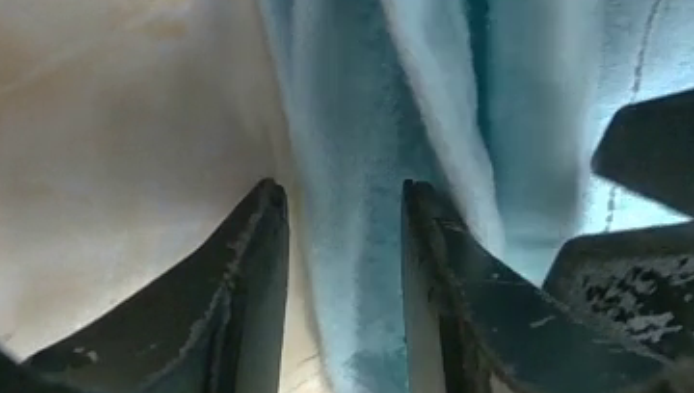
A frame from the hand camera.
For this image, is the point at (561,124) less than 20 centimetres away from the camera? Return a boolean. true
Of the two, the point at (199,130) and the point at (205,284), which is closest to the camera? point at (205,284)
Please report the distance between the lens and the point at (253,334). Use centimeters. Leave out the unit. 9.8
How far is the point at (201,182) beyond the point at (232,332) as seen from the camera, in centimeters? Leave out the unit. 5.8
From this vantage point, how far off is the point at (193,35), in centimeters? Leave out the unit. 12.8
